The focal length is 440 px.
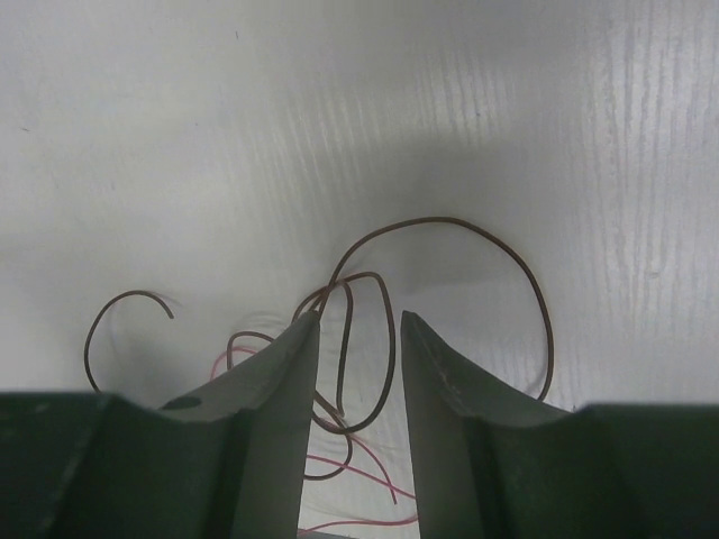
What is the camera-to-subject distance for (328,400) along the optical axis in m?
0.196

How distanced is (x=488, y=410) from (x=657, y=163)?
0.101m

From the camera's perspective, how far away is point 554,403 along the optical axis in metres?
0.160

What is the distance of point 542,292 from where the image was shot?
0.148m

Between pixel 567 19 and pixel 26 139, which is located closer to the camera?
pixel 567 19

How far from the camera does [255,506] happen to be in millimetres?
69

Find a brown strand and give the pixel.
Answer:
[448, 220]

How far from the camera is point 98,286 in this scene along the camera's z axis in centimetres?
22.2

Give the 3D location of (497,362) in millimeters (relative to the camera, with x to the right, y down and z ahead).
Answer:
(48, 34, 162)

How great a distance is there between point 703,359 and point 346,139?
13.7 cm

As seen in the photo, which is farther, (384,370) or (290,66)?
(384,370)

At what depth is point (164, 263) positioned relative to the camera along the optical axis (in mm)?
200

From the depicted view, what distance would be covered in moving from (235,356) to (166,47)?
0.132 meters

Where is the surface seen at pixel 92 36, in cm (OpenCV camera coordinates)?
(-11.1, -9.4, 17.4)

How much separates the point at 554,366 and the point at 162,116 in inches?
7.03

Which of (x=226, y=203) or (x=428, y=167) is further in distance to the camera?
(x=226, y=203)

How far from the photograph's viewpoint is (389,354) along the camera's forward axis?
6.94 inches

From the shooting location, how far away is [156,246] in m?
0.198
